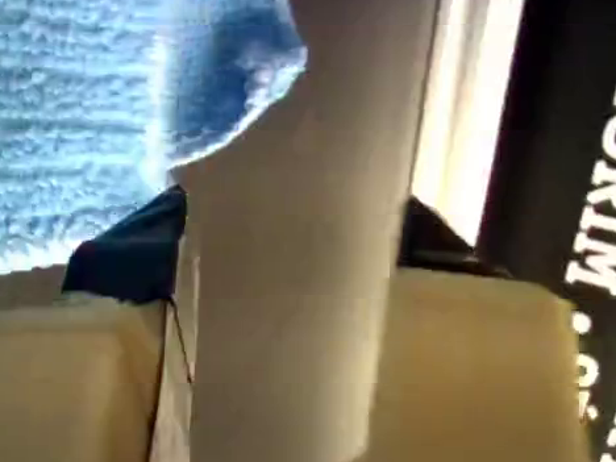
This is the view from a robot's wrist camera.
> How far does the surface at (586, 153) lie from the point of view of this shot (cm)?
34.3cm
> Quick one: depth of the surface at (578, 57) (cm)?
33.1cm
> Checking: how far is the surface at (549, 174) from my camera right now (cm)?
35.6cm
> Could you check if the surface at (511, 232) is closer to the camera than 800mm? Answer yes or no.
Yes
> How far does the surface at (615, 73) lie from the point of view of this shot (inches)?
12.8in
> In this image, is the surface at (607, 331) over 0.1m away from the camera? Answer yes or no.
Yes
